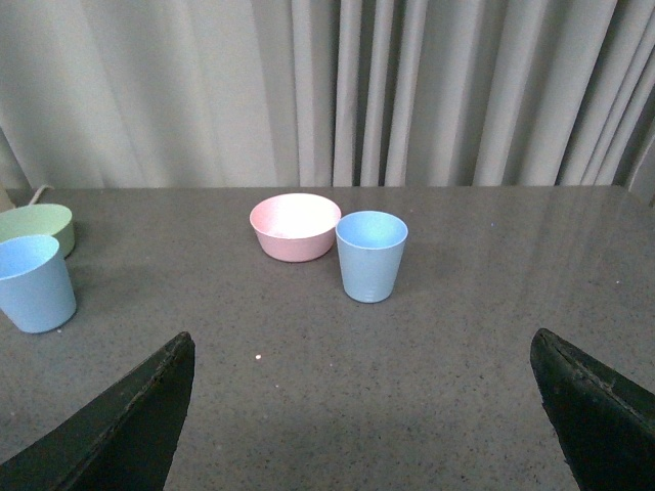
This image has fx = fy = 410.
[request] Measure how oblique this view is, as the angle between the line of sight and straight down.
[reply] 57°.
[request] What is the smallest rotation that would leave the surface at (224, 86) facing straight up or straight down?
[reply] 85°.
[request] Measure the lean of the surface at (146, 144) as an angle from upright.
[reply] 4°.
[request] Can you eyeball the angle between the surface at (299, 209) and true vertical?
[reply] 32°.
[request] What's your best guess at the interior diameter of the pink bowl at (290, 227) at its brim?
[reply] 114 millimeters.
